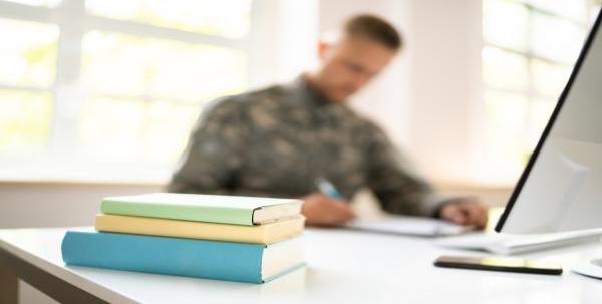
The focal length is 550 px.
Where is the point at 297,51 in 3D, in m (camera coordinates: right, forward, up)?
(-0.02, 2.45, 0.45)

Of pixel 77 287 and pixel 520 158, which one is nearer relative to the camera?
pixel 77 287

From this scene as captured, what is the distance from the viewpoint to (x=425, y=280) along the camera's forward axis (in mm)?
674

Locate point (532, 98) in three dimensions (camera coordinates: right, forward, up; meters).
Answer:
(1.52, 3.62, 0.35)

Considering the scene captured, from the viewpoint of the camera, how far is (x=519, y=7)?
3.57 meters

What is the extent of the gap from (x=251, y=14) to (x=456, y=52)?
44.7 inches

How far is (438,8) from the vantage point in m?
2.81

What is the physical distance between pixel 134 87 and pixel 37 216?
682 millimetres

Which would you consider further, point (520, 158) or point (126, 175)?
point (520, 158)

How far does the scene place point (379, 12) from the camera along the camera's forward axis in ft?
8.86

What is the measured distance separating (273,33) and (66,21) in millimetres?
902

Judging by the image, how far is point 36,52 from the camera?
6.31ft

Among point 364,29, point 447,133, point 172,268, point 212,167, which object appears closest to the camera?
point 172,268

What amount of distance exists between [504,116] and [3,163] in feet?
8.95

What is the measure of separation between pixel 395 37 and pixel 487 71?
61.0 inches

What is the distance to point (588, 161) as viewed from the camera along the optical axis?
708 millimetres

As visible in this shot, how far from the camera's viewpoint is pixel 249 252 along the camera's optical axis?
60 cm

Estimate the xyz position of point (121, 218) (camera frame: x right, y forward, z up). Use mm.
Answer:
(-217, 665, -80)

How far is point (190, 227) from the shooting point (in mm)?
625

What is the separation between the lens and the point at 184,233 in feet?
2.06

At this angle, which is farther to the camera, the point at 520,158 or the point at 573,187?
the point at 520,158

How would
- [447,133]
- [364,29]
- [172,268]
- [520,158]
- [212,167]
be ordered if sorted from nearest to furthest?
[172,268] → [212,167] → [364,29] → [447,133] → [520,158]

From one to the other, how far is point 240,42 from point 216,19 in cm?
14
